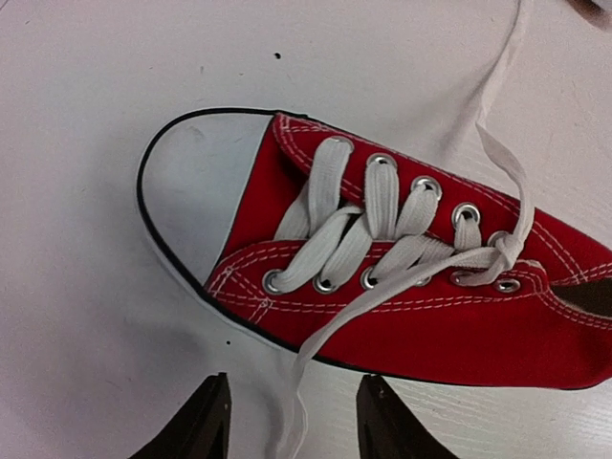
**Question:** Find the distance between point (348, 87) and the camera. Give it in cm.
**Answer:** 15.9

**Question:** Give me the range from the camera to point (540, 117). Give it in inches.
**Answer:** 6.0

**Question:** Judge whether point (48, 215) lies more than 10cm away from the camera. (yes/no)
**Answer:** yes

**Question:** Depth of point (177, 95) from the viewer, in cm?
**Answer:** 16.3

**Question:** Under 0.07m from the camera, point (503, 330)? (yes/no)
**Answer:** no

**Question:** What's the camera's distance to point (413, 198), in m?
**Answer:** 0.092

